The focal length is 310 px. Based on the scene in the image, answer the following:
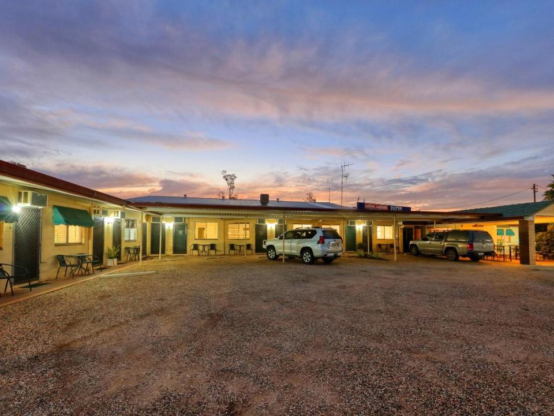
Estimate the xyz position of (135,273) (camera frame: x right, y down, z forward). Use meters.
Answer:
(-5.35, 2.49, 11.93)

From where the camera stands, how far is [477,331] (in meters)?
5.04

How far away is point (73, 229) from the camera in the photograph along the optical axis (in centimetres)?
1219

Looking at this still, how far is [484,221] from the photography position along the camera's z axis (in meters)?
18.0

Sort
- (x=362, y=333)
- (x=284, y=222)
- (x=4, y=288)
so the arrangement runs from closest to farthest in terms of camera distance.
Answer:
(x=362, y=333) < (x=4, y=288) < (x=284, y=222)

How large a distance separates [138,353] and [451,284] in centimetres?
902

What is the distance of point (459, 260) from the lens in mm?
17527

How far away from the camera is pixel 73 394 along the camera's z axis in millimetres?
3273

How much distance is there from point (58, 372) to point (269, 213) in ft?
45.5

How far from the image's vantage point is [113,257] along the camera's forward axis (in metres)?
14.6

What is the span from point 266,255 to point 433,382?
54.1ft

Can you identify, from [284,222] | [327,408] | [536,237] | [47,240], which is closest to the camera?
[327,408]

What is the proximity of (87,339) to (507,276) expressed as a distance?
13076 millimetres

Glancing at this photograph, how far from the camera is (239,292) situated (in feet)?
27.5

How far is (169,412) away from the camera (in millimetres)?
2899

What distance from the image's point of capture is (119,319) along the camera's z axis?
19.5ft

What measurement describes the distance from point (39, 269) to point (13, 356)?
274 inches

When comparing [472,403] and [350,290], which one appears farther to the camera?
[350,290]

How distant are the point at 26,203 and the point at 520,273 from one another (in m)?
17.2

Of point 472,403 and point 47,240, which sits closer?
point 472,403

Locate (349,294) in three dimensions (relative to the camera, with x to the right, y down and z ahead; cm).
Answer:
(194, 230, 809)

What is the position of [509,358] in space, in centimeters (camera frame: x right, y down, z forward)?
(309, 199, 395)

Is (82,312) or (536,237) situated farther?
(536,237)
